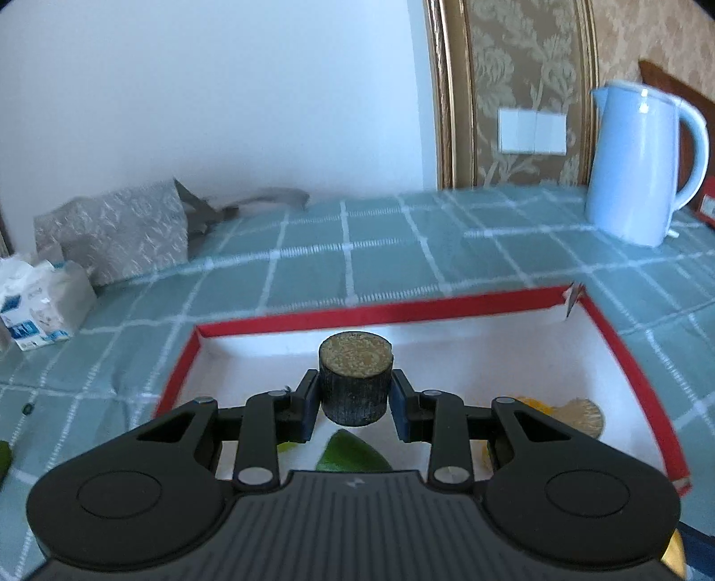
Q1. gripper aperture needed for the dark cylinder at (355, 384)?
A1. It's about 0.030 metres across.

Q2. How far back from the lens is the grey patterned bag at (116, 232)?
A2. 0.378 metres, roughly.

Q3. The dark cylinder at (355, 384) — real length?
A3. around 0.043 metres

